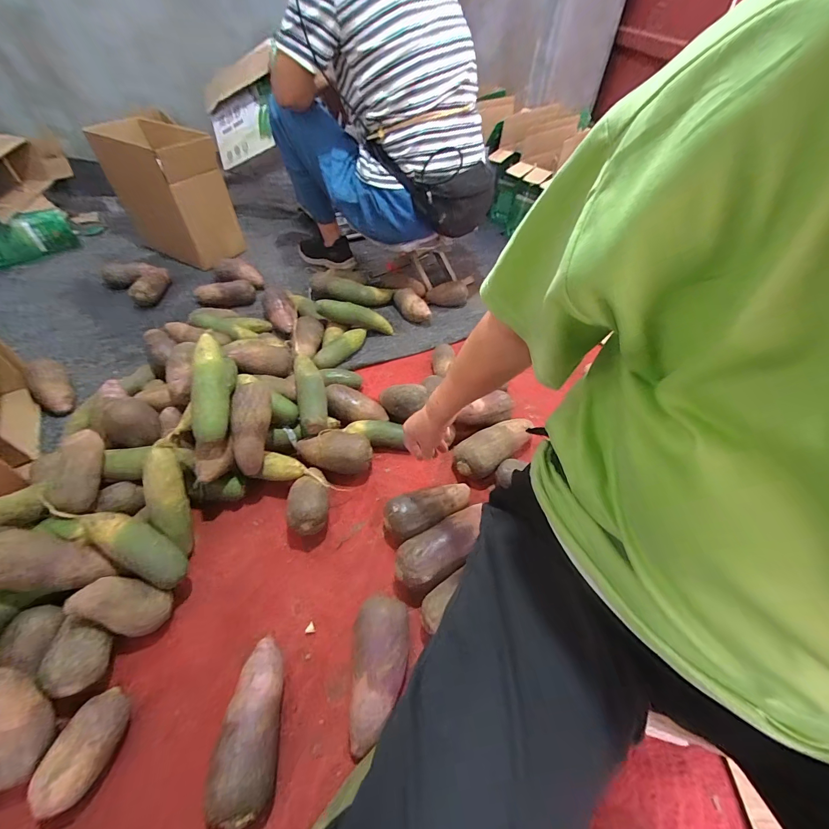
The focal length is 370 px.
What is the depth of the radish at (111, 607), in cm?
53.7
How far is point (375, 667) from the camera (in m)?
0.472
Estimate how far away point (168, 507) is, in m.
0.583
